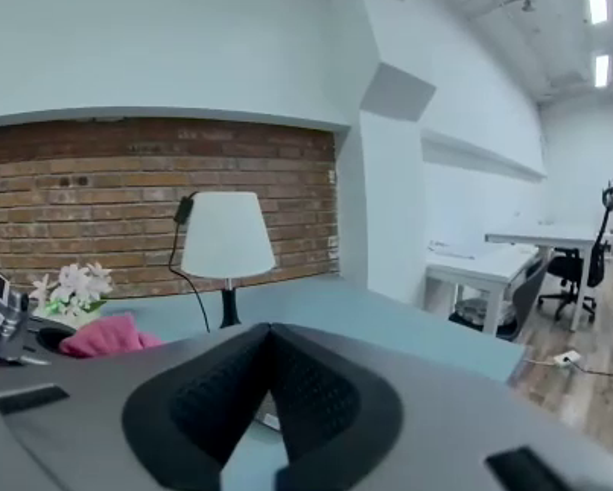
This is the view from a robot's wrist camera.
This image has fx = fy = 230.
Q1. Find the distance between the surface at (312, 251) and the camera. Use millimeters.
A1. 1038 mm

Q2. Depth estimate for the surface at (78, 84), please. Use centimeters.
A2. 38.2 cm

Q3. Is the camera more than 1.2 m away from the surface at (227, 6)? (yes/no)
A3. no

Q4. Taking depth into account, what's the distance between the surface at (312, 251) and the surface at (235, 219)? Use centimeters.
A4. 62.8 cm

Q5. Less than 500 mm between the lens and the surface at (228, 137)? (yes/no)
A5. no

